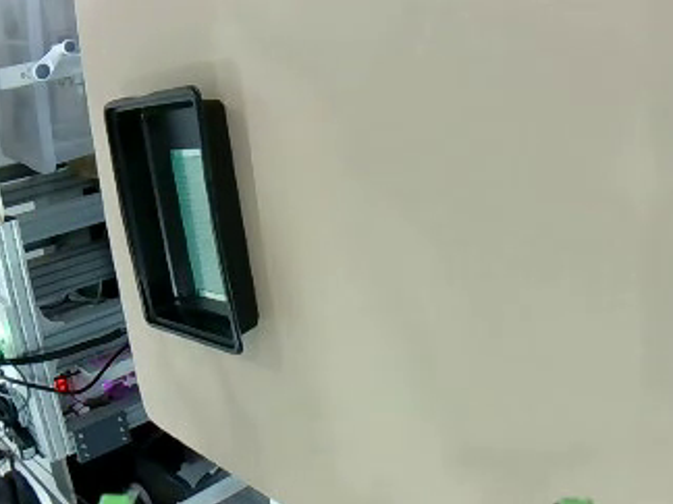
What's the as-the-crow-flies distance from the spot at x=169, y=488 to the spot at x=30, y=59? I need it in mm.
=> About 1562 millimeters
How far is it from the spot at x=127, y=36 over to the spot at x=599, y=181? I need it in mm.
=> About 415 millimeters
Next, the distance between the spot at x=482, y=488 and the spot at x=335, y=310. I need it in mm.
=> About 146 millimeters
